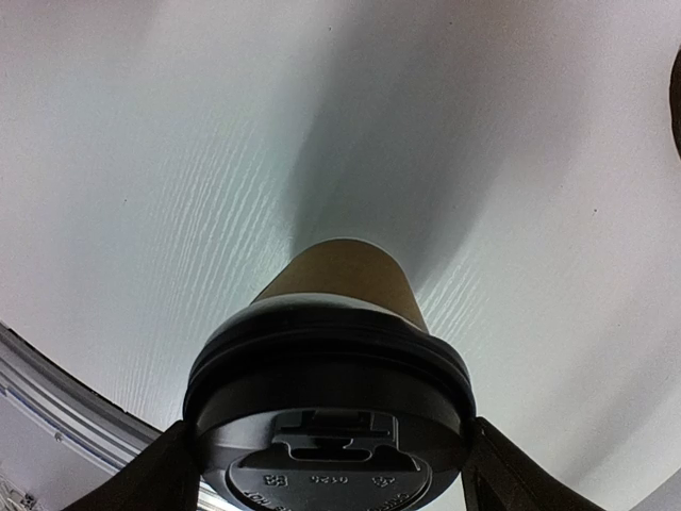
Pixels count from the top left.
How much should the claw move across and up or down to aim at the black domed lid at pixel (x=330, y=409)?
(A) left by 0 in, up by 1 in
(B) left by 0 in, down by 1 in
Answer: A
